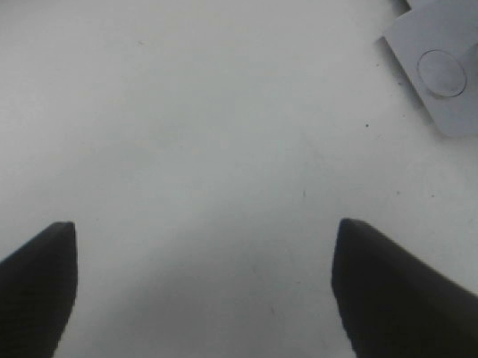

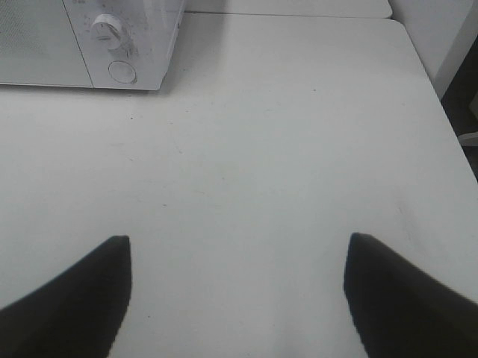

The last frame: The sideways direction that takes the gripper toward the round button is left.
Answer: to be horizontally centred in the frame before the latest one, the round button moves left.
